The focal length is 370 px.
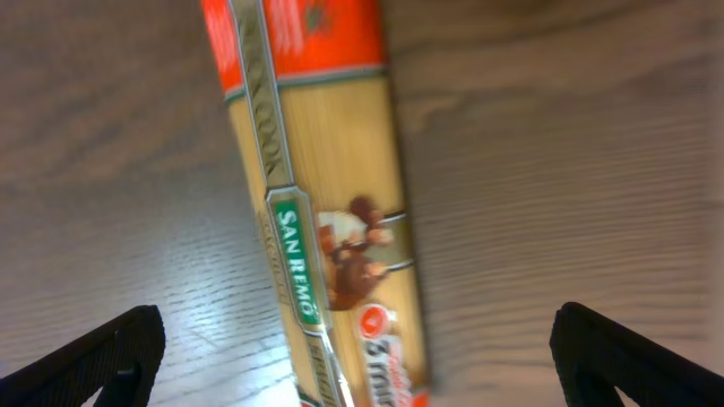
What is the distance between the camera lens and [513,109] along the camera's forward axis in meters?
0.216

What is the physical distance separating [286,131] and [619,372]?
15.7cm

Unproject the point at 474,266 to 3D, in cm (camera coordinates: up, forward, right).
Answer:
(-4.1, 23.4, 7.4)

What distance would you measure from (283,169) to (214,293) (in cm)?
10.7

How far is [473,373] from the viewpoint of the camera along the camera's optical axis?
24.9cm

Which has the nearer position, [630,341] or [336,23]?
[630,341]

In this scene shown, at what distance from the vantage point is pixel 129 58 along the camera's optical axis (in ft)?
0.680

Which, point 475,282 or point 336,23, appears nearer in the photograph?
point 336,23

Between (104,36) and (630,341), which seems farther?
(104,36)

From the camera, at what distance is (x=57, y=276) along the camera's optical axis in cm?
23.2

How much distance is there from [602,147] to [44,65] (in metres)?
0.330

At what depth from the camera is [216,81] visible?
8.29 inches

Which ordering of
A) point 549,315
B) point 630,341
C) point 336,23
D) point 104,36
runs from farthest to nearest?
point 549,315, point 104,36, point 336,23, point 630,341

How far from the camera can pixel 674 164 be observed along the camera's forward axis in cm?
22.3

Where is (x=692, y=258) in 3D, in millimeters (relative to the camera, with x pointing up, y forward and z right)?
(-36, 235, 216)

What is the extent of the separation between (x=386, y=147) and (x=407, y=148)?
0.027 meters

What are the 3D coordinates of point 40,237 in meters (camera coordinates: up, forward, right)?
(-0.023, 0.227, -0.199)

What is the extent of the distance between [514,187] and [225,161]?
17.6 centimetres

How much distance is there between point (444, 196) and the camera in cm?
22.5

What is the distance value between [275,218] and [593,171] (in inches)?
7.55

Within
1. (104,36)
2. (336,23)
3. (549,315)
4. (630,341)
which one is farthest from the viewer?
(549,315)

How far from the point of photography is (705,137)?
0.220 metres

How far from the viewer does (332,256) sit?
19.2cm
